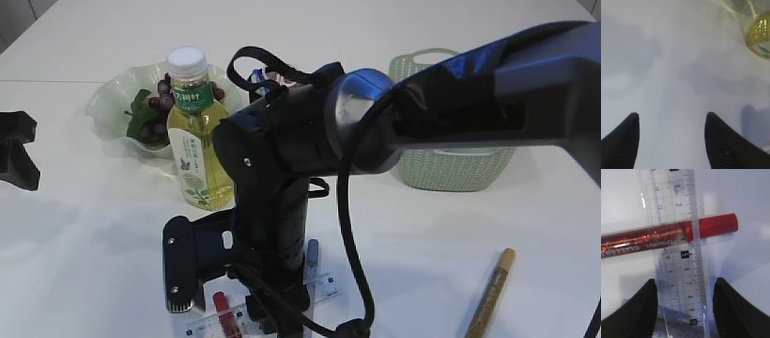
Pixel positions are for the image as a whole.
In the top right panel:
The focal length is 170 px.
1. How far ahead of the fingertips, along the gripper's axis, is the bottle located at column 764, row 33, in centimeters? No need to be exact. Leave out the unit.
13
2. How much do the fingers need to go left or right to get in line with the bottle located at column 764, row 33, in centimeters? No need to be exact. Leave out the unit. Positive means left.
-12
